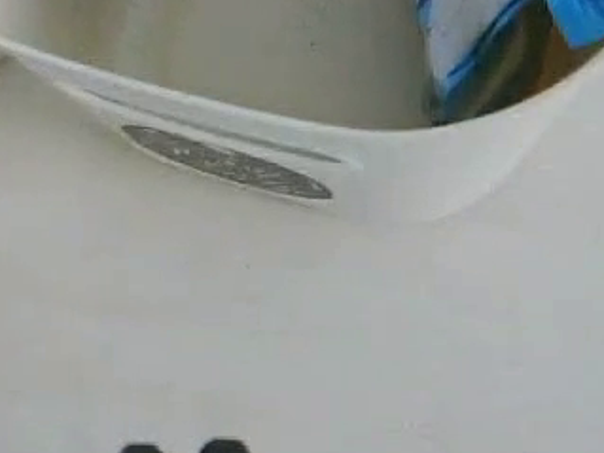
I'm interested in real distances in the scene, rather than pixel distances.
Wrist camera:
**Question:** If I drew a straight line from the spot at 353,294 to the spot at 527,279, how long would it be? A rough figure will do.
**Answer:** approximately 2 inches

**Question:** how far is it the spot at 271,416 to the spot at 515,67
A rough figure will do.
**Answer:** approximately 7 inches

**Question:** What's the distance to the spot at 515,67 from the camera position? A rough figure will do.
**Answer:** approximately 8 inches

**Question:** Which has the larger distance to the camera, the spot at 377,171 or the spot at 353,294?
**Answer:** the spot at 353,294

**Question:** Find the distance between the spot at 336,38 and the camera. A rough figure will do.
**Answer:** approximately 14 inches

